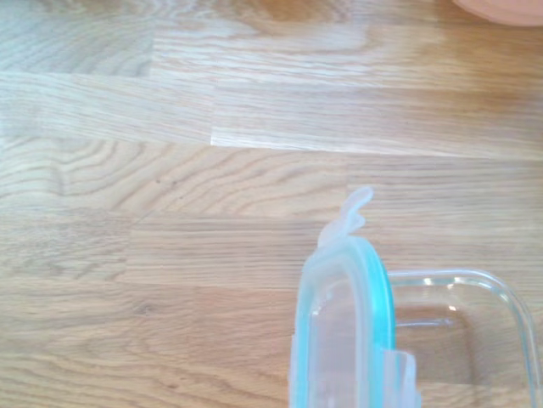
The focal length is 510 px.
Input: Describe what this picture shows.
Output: A clear container and a lid with a turquoise seal rest on a light wooden surface, with part of a pink object at the top right corner.
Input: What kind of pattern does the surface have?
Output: Wood grain in planks
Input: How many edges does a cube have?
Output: Twelve edges
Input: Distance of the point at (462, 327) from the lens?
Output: Approx. 334 mm.
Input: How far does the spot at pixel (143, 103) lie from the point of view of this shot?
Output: Approx. 377 mm.
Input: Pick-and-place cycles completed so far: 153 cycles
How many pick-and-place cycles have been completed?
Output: 153 cycles
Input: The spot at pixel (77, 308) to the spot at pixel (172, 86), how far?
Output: Approx. 172 mm.
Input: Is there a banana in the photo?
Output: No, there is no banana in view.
